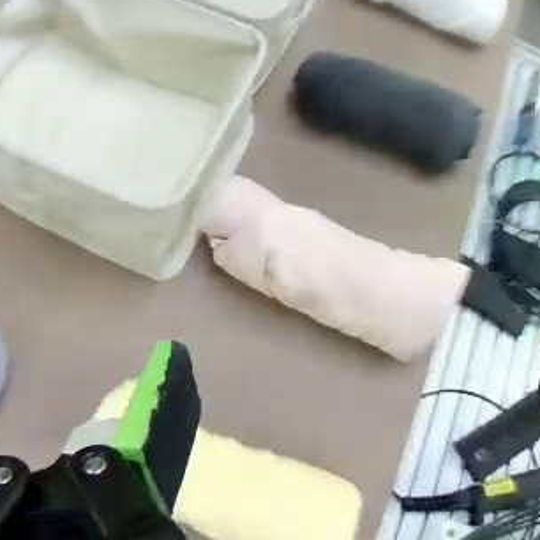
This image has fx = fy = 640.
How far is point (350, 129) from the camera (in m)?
0.69
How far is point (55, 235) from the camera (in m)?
0.56
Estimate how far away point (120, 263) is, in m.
0.56
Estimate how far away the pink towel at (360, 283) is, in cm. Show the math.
Actual size ≈ 23.3 cm
Endpoints: (206, 221), (445, 317)
Apparent size = √((445 − 206)² + (317 − 221)²) = 258 px
Distance = focal length × actual size ÷ apparent size = 640 × 23.3 ÷ 258 = 57.8 cm
